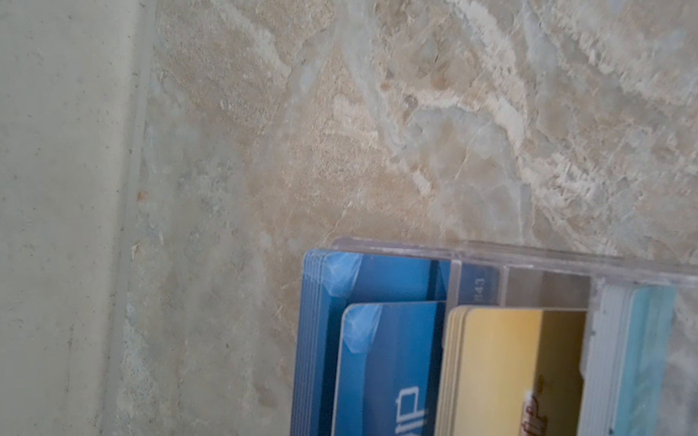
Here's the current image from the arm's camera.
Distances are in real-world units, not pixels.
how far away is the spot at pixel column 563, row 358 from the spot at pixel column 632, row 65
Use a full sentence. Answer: A string stretched from the spot at pixel column 632, row 65 to the spot at pixel column 563, row 358 would measure 9.6 cm.
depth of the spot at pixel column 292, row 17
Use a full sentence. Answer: Looking through the camera, the spot at pixel column 292, row 17 is about 20.2 cm away.
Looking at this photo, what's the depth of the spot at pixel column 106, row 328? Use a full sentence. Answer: The depth of the spot at pixel column 106, row 328 is 28.6 cm.
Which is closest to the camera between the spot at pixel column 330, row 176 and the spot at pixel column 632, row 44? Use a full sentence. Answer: In this photo, of the spot at pixel column 330, row 176 and the spot at pixel column 632, row 44, the one closer to the camera is the spot at pixel column 632, row 44.
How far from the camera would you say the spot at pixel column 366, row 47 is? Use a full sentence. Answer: The spot at pixel column 366, row 47 is at a depth of 18.2 cm.
